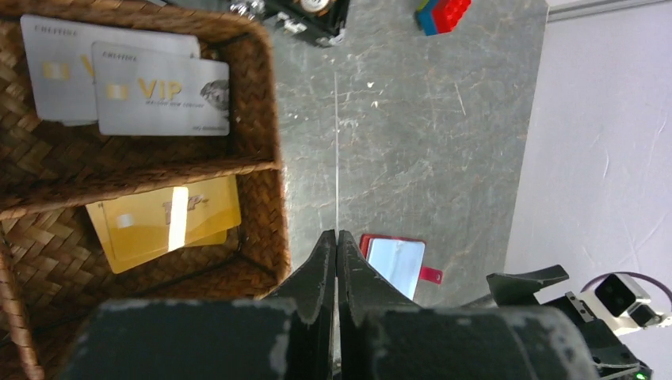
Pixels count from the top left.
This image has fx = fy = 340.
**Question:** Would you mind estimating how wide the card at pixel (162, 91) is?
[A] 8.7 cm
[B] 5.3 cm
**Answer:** B

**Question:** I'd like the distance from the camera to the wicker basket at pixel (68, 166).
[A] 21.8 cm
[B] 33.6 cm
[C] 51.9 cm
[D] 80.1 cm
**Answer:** A

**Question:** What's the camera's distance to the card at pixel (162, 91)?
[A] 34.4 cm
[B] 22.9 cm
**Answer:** B

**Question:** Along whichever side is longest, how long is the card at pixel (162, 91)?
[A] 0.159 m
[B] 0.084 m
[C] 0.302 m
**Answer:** B

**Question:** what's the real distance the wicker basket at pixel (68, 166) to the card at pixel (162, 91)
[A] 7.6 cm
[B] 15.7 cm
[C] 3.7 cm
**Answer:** A

